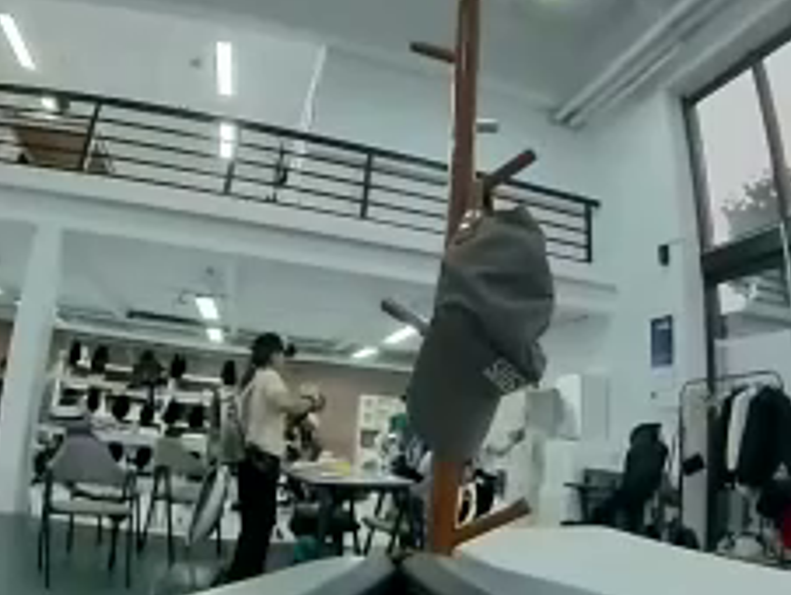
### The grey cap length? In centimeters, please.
27.3

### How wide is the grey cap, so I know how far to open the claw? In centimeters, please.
11.0

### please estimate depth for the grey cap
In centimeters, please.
51.2

